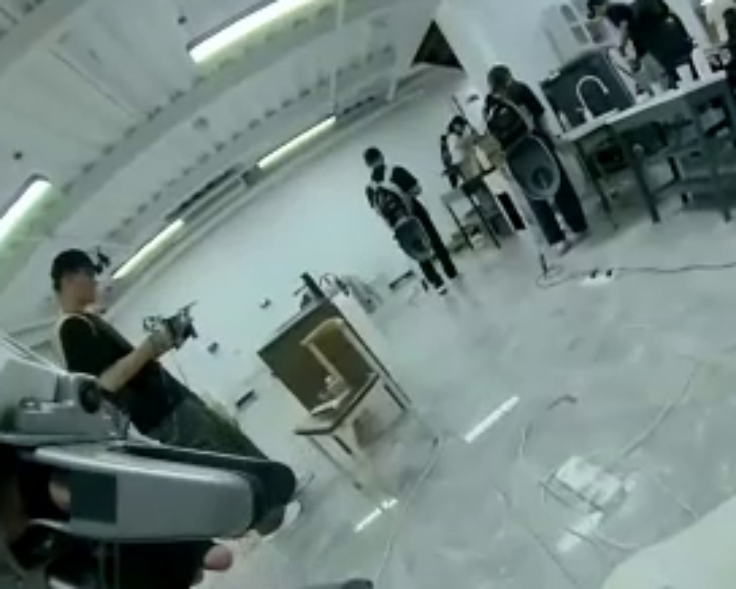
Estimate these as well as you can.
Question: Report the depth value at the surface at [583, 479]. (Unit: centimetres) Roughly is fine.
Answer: Roughly 90 cm.

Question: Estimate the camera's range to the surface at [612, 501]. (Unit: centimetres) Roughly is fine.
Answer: 79 cm.

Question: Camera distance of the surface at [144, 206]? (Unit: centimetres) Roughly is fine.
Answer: The depth is 519 cm.

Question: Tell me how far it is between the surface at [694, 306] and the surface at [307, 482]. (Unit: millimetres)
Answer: My estimate is 2203 mm.

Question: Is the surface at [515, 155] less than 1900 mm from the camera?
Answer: no

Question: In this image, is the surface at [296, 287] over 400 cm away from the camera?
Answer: yes

